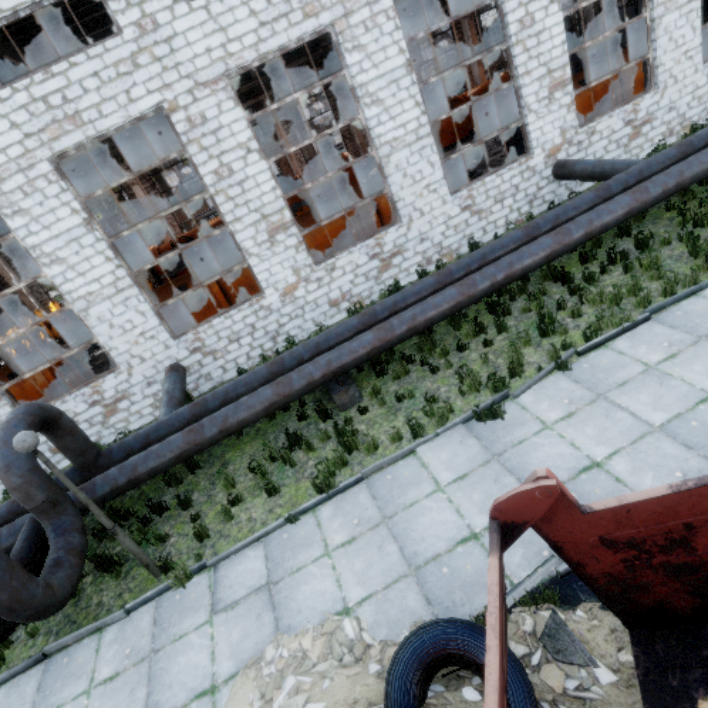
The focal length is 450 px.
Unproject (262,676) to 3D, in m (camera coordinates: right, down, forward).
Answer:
(-1.17, 4.09, 5.73)

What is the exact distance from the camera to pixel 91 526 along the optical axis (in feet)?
32.7

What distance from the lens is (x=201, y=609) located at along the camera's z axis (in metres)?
7.01

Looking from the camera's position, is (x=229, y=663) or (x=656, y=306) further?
(x=656, y=306)

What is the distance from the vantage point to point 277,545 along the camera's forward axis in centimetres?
749

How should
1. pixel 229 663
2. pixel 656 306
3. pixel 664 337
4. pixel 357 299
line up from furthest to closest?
pixel 357 299
pixel 656 306
pixel 664 337
pixel 229 663

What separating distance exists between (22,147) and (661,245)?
47.3ft

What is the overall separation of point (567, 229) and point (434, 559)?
297 inches

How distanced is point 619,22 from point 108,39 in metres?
32.3

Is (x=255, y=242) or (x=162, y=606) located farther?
(x=255, y=242)

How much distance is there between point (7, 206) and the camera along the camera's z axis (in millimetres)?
10247

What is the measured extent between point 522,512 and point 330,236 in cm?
1384

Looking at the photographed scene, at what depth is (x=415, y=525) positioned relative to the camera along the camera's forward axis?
6.79m

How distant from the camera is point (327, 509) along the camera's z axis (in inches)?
304

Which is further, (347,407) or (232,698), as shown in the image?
(347,407)

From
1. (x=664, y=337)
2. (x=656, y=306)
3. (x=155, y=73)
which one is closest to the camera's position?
(x=664, y=337)

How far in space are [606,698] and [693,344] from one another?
5.74 m

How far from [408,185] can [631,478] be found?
9.62 metres

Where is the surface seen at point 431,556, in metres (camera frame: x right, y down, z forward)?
(1.05, 2.79, 6.28)

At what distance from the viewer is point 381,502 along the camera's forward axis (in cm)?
740

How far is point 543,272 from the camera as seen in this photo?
35.8ft

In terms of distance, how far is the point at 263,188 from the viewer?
11.8 m

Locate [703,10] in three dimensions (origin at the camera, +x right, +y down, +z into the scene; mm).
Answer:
(18765, -18496, 25235)
